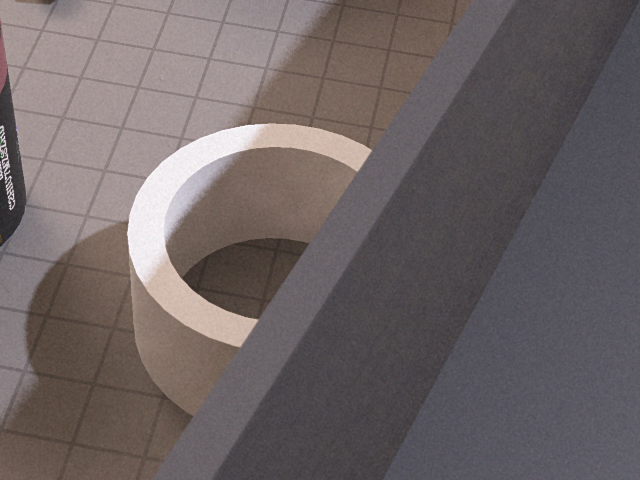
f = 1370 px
- What's the z-distance of the spot at (539,11) from the camera in cm? No need to be exact.
- 38 centimeters.
- What depth would a depth sensor at the camera report for the spot at (361,151) in cm? No need to be exact.
- Roughly 47 centimeters.
- Q: distance between the spot at (377,147) and the spot at (471,299) in cm? No need to be exact.
- Just about 18 centimeters.
- Need to know the nearer one: the spot at (377,147) or the spot at (471,299).
- Going with the spot at (377,147).
- Given the spot at (601,75) and the spot at (91,267), return the one farther from the camera.
- The spot at (601,75) lies farther out.
